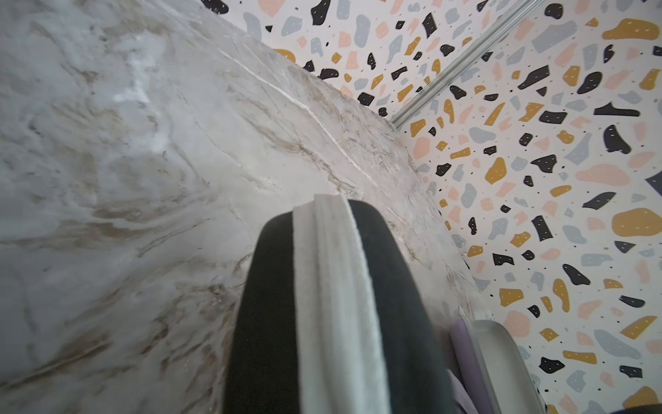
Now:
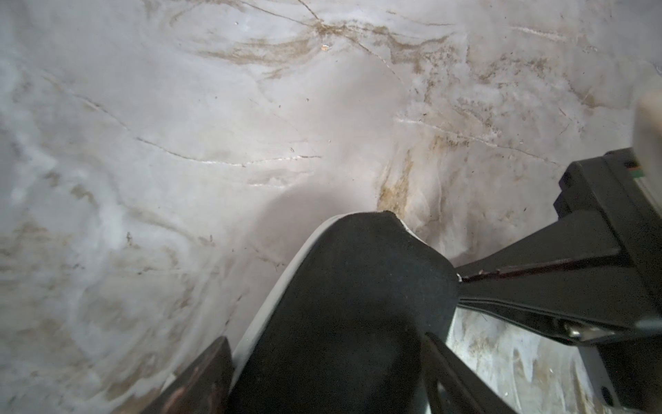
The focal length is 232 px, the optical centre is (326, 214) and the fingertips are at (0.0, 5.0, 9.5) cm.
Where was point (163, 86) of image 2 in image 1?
[220, 114]
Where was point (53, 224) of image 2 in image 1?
[127, 120]
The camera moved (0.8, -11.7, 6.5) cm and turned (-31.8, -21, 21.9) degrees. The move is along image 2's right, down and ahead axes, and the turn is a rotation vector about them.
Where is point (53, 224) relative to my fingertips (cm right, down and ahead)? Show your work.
Match in image 1: (127, 120)
Lens distortion: small
Corrected for the turn = (127, 120) rotated by (31.8, 21, -21.9) degrees = (163, 55)
Parallax in y = 55 - 224 = -169 px
Pixels from centre = 55 - 214 = -159 px
Depth = (focal length * move down - pixels from centre * move ahead) / parallax = (232 * (-11.7) - (-159) * 6.5) / (-169) = (-2714.4 - (-1033.5)) / (-169) = -1680.9 / (-169) = 9.9 cm
Right of the camera = (x - centre x) * depth / focal length = (53 - 326) * 9.9 / 232 = -11.6 cm
Down from the camera = (y - centre y) * depth / focal length = (224 - 214) * 9.9 / 232 = 0.4 cm
From the fingertips = (right, down, depth) - fingertips = (-11.6, 0.4, 9.9) - (0.0, 5.0, 9.5) = (-11.6, -4.6, 0.4) cm
Would the fingertips close on that exact spot? no
